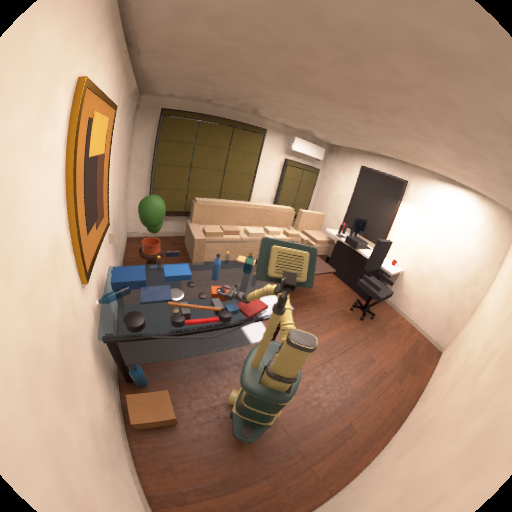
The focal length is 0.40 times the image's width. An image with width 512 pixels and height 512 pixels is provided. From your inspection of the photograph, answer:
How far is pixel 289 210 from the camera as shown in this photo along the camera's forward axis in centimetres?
427.0

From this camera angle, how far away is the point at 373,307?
3.299m

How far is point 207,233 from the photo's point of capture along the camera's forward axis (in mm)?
3088

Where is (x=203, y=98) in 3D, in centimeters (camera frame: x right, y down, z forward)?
(-91.6, -274.9, 271.6)

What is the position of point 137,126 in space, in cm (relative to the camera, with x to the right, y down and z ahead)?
(-206.6, -225.7, 261.0)

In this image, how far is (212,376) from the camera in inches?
65.65

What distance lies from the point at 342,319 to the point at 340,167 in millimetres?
3630

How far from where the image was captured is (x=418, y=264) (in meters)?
2.952

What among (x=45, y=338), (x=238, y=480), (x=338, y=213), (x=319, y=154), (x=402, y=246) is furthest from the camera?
(x=338, y=213)

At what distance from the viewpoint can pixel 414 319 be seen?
2969 mm

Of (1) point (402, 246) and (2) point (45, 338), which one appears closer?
(2) point (45, 338)

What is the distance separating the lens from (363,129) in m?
2.336

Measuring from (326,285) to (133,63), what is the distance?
4452mm

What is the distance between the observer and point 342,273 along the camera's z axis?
12.886 ft

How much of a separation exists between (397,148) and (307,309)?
304.3 centimetres

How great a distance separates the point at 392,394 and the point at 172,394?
2451 millimetres

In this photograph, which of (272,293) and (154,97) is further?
(154,97)

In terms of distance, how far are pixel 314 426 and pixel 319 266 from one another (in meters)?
2.228

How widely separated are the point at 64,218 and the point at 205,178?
314.3 centimetres

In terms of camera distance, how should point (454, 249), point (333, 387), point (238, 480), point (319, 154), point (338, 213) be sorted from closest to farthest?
1. point (238, 480)
2. point (333, 387)
3. point (454, 249)
4. point (319, 154)
5. point (338, 213)

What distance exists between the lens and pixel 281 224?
4.343 meters

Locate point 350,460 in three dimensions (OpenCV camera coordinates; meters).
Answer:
(0.841, 1.820, 0.996)

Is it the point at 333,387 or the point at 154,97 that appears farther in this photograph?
the point at 154,97
